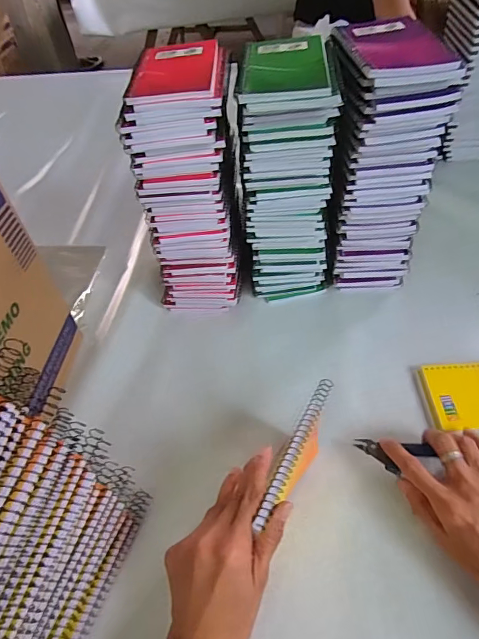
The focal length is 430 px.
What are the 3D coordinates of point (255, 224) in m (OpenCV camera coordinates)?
(0.019, -0.111, 0.501)

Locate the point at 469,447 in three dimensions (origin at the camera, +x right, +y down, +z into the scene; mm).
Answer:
(203, 113, 380)

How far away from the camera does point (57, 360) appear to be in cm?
50.4

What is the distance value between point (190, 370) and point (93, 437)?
0.169 m

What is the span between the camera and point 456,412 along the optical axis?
1.478 feet

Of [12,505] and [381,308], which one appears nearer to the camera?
[12,505]

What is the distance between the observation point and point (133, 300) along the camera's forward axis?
2.016 ft

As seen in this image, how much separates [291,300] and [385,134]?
236 mm

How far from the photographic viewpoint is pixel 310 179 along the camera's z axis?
451 mm

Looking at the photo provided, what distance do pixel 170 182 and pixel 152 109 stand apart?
0.078 m

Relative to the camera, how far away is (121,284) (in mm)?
637

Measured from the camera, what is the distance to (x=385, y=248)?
21.03 inches

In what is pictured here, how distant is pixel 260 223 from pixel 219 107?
0.459ft

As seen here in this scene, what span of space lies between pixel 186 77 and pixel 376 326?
0.357 m

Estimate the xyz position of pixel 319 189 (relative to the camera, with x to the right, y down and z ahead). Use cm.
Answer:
(8.6, -14.1, 46.5)

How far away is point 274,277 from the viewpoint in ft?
1.866

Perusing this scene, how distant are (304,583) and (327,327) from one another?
0.287 meters

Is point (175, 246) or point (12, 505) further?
point (175, 246)

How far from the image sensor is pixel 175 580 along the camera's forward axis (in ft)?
1.055

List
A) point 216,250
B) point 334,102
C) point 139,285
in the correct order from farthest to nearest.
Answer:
point 139,285, point 216,250, point 334,102

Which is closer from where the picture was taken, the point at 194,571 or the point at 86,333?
the point at 194,571

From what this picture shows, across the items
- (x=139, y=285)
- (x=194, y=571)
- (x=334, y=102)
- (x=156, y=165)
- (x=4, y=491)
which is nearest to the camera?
(x=4, y=491)

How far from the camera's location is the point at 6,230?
0.415m
